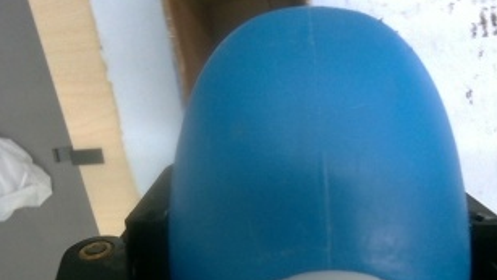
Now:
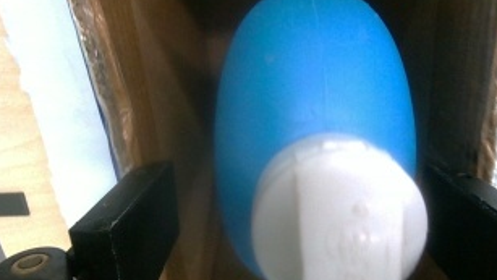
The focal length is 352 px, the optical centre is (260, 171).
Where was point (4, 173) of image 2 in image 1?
[90, 136]
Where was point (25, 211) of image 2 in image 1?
[102, 160]
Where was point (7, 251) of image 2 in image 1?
[88, 189]
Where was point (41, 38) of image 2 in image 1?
[119, 50]
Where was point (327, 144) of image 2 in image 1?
moved
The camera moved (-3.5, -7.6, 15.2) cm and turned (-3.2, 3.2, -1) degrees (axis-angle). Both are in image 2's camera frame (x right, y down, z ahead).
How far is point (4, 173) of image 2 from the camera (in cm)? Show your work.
Same point in image 1: (90, 136)
Lens distortion: small
Without the rotation = (90, 136) rotated by (3.2, -3.2, 1) degrees = (64, 111)
Disparity in y = 111 - 173 = -62 px
Pixels from centre = 111 - 171 = -60 px
Depth = (focal length * move down - pixels from centre * move ahead) / disparity = (352 * (-7.6) - (-60) * 15.2) / (-62) = (-2675.2 - (-912)) / (-62) = -1763.2 / (-62) = 28.4 cm
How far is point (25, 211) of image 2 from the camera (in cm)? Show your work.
Same point in image 1: (102, 160)
Lens distortion: small
Without the rotation = (102, 160) rotated by (3.2, -3.2, 1) degrees = (78, 137)
Disparity in y = 137 - 211 = -74 px
Pixels from centre = 137 - 171 = -34 px
Depth = (focal length * move down - pixels from centre * move ahead) / disparity = (352 * (-7.6) - (-34) * 15.2) / (-74) = (-2675.2 - (-516.8)) / (-74) = -2158.4 / (-74) = 29.2 cm
